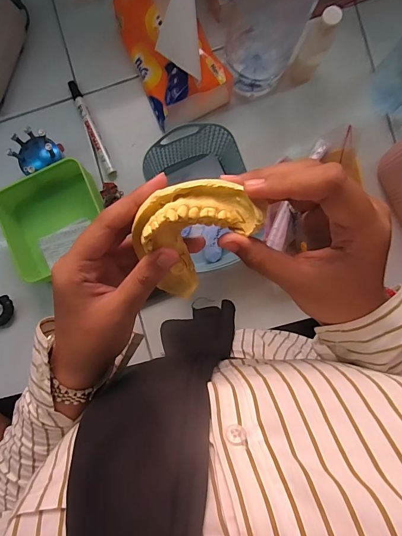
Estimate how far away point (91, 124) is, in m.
0.486
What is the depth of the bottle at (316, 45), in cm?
42.5
